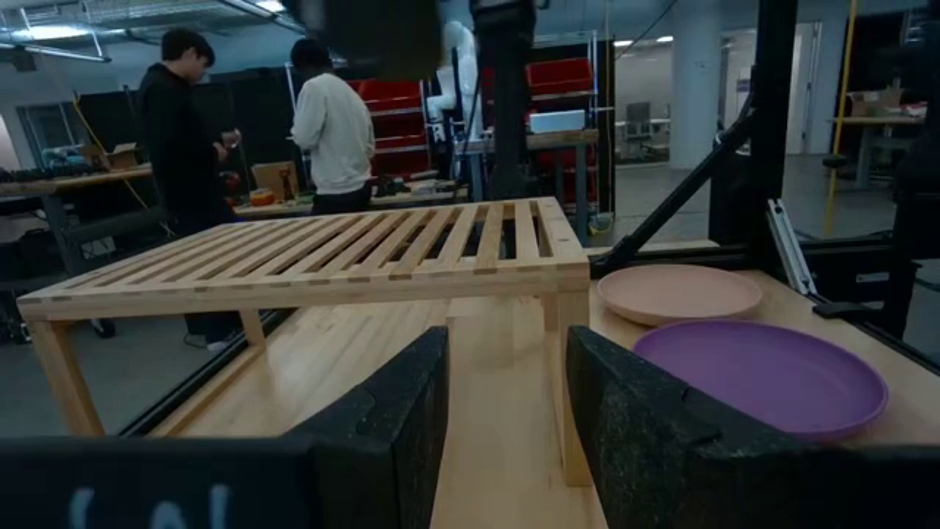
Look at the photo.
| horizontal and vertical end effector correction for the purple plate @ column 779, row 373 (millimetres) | right: 274, down: 187 |
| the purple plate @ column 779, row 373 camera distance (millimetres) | 440 |
